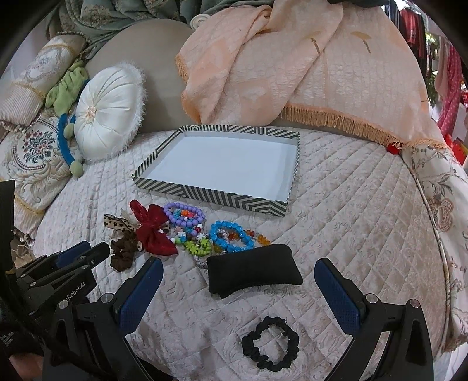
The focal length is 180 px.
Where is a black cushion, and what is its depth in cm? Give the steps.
Location: (253, 271)
Endpoints: (249, 249), (256, 286)
Apparent size = sqrt((256 - 249)**2 + (286 - 249)**2) = 38 px
Actual size ~ 4.3 cm
Distance = focal length * actual size / apparent size = 180 * 4.3 / 38 = 20.4 cm
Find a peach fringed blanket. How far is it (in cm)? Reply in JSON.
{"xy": [292, 67], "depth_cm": 33.6}
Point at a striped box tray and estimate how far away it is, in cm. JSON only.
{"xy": [205, 193], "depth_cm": 29.6}
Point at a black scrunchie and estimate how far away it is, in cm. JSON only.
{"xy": [271, 346], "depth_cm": 15.9}
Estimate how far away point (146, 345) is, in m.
0.17
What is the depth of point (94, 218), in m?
0.33
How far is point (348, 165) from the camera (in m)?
0.34
